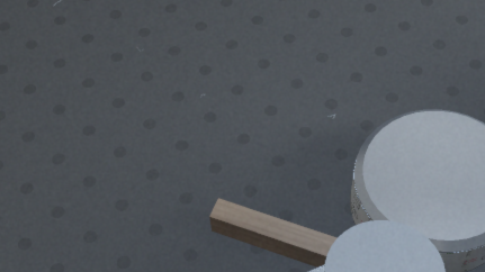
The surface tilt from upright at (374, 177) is 90 deg.
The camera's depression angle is 55 deg.
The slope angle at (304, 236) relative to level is 0 deg.
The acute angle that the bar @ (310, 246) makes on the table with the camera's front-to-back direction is 64 deg.
